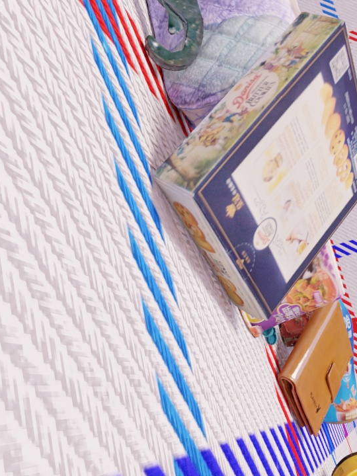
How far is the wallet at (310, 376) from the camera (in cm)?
71.1
